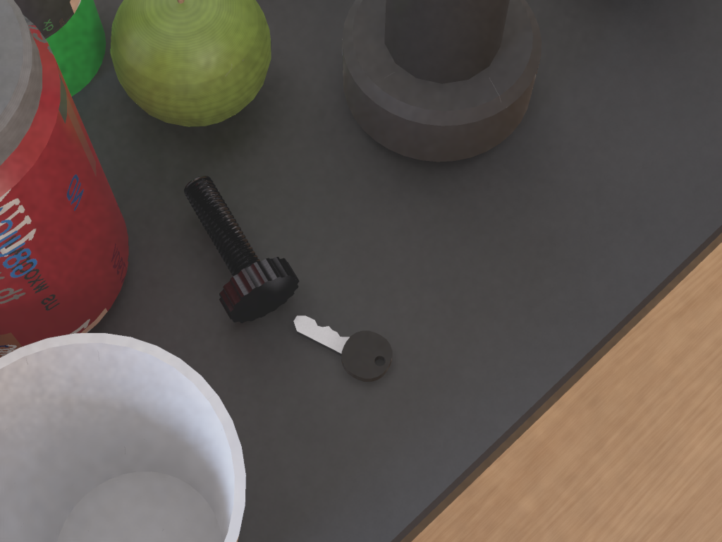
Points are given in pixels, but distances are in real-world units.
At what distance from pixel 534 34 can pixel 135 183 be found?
0.167 meters

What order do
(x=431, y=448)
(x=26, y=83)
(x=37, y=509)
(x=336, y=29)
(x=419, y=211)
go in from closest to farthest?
(x=26, y=83) → (x=37, y=509) → (x=431, y=448) → (x=419, y=211) → (x=336, y=29)

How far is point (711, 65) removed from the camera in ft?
1.519

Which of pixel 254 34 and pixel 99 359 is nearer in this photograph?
pixel 99 359

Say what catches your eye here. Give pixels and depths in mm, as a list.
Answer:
- key (350, 348): 407 mm

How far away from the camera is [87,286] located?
1.262 ft

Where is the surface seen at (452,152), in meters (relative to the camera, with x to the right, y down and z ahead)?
(0.036, -0.046, 0.433)

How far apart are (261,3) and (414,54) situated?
0.100 meters

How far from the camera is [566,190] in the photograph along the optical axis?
1.439 ft

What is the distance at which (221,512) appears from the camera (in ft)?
1.189

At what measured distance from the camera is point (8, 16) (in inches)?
12.22

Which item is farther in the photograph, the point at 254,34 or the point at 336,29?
the point at 336,29

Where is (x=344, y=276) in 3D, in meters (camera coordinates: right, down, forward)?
(-0.006, 0.002, 0.423)

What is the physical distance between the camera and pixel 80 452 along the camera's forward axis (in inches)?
14.27

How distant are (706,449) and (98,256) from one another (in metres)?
0.778

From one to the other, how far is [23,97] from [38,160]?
2.1cm

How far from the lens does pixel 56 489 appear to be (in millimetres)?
367

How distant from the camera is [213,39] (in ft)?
1.326
